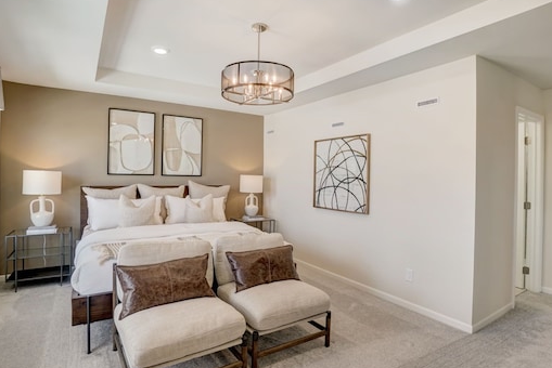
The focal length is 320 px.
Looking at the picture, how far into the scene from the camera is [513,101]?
10.9 ft

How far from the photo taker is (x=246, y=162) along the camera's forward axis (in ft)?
18.6

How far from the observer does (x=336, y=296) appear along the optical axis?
12.1ft

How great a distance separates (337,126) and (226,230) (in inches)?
78.8

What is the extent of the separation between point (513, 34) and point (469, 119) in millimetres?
728

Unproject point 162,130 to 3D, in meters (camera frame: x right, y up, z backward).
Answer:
(-1.74, 0.82, -4.83)

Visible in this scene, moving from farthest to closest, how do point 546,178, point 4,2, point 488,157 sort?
1. point 546,178
2. point 488,157
3. point 4,2

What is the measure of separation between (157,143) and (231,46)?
2.26 m

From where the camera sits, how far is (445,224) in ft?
10.2

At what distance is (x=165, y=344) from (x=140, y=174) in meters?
3.36

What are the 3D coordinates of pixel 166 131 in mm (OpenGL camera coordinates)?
(-1686, 810, -4862)

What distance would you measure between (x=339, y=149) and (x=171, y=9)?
2.57 meters

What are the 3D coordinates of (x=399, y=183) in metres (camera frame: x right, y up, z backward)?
(1.35, 0.01, -3.52)

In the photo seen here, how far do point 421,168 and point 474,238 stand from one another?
82cm

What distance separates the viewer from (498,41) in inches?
101

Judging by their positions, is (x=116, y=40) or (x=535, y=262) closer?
(x=116, y=40)

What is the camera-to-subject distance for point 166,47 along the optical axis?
10.5 ft

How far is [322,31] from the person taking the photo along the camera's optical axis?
2.85 meters

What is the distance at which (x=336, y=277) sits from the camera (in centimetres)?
429

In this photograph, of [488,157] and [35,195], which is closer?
[488,157]

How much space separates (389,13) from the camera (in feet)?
8.25

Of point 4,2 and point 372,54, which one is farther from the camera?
point 372,54

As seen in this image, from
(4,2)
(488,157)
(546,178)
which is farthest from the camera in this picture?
(546,178)
